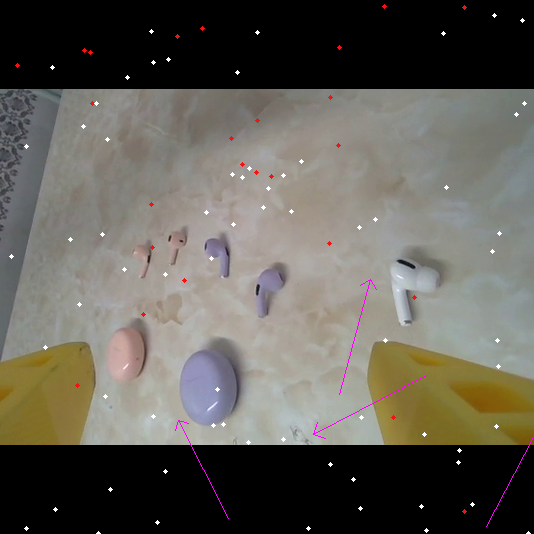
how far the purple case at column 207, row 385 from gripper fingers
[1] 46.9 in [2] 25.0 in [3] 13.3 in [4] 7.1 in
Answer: [4] 7.1 in
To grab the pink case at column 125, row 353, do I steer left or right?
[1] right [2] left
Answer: [2] left
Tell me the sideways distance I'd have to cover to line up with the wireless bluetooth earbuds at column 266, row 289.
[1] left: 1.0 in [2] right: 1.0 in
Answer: [2] right: 1.0 in
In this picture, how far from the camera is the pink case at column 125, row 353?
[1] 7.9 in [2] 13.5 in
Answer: [2] 13.5 in
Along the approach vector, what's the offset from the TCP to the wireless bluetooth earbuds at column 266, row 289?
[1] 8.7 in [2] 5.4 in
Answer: [2] 5.4 in
